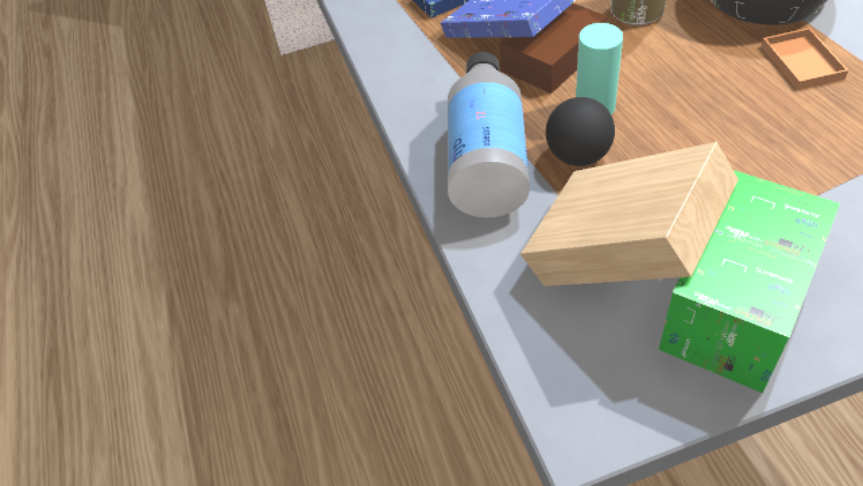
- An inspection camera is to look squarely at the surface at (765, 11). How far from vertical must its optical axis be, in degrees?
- 73 degrees
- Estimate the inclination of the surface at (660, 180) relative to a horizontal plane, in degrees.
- 36 degrees
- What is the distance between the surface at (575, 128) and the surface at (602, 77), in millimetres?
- 68 millimetres
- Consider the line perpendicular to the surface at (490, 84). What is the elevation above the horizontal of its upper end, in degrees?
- 80 degrees
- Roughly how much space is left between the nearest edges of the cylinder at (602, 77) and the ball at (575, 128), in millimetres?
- 19 millimetres
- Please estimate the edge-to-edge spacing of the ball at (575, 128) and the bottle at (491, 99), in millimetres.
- 17 millimetres
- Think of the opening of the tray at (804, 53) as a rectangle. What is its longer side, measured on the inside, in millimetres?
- 63 millimetres
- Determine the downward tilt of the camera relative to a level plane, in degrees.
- 50 degrees
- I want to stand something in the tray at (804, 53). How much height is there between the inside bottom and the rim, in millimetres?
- 8 millimetres
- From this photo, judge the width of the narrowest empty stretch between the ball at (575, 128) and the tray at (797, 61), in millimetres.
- 183 millimetres
